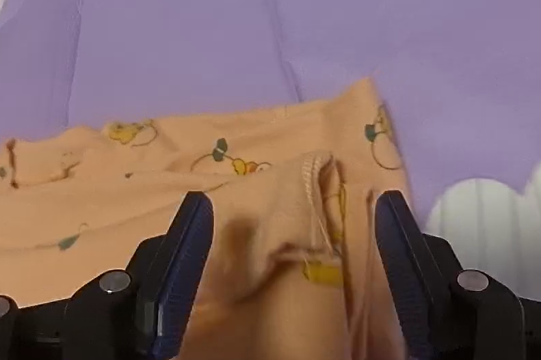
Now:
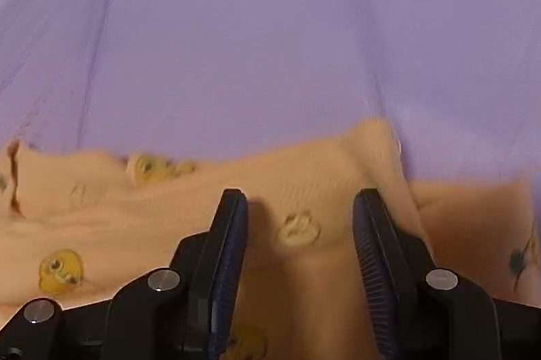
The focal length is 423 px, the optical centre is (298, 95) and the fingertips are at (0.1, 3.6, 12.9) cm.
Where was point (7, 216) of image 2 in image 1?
[10, 197]
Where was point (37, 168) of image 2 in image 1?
[33, 153]
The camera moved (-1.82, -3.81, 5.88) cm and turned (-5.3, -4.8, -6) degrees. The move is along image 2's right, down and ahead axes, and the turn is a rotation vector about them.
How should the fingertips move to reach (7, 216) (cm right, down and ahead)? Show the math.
Same point in image 1: (10, 197)
Lens distortion: too large to triangulate
Depth by eye ≈ 17.8 cm
Right of the camera ≈ -15.4 cm
Down from the camera ≈ 6.4 cm
From the fingertips = (right, down, depth) − fingertips = (-15.4, 6.4, 17.8) − (0.1, 3.6, 12.9) = (-15.5, 2.8, 4.9) cm
If I closed now, would that point be between the fingertips? no
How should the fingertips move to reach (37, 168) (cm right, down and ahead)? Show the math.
Same point in image 1: (33, 153)
Lens distortion: noticeable, but triangulation still works here
Corrected for the turn = (33, 153) rotated by (5.3, 4.8, 6) degrees = (79, 87)
Disparity in y = 87 − 168 = -81 px
Pixels from centre = 87 − 95 = -8 px
Depth = (focal length × move down − pixels from centre × move ahead) ÷ disparity = (423 × (-3.81) − (-8) × 5.88) ÷ (-81) = (-1611.63 − (-47.04)) ÷ (-81) = -1564.59 ÷ (-81) = 19.3 cm
Right of the camera ≈ -14.0 cm
Down from the camera ≈ 3.9 cm
From the fingertips = (right, down, depth) − fingertips = (-14.0, 3.9, 19.3) − (0.1, 3.6, 12.9) = (-14.1, 0.3, 6.4) cm
If I closed now, would that point be between the fingertips? no
